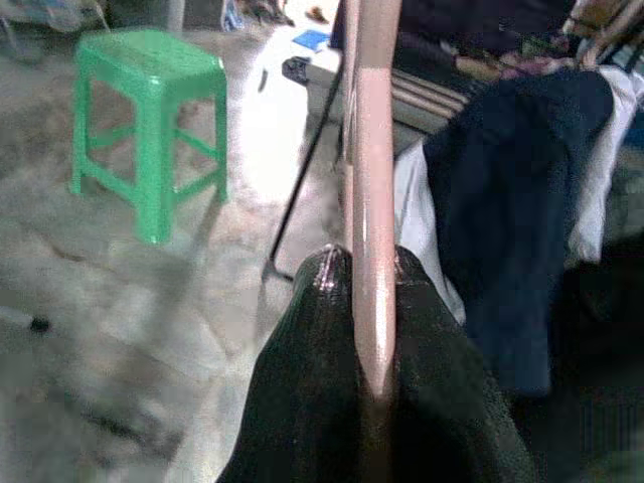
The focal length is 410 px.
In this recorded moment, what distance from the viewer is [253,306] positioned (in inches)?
38.60

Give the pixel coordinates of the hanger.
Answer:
(373, 200)

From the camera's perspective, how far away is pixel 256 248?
1.127m

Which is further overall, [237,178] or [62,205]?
[237,178]

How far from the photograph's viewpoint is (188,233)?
1.098 m

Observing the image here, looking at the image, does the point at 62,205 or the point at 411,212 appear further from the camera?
the point at 62,205

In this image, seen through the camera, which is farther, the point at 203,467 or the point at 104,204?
the point at 104,204

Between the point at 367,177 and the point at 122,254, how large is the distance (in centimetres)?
104.7

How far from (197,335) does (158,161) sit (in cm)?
39.2

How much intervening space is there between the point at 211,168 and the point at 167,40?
42.7cm

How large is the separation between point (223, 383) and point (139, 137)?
1.808ft

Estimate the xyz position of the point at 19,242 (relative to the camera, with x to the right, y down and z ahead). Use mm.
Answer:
(-694, 12, 939)

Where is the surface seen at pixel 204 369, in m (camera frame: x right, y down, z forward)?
(-0.241, 0.273, 0.840)

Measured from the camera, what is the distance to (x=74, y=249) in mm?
964

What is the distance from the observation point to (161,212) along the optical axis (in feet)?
3.265

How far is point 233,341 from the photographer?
0.899 m

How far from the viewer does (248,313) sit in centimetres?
96.3

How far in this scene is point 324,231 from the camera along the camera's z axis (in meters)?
1.256
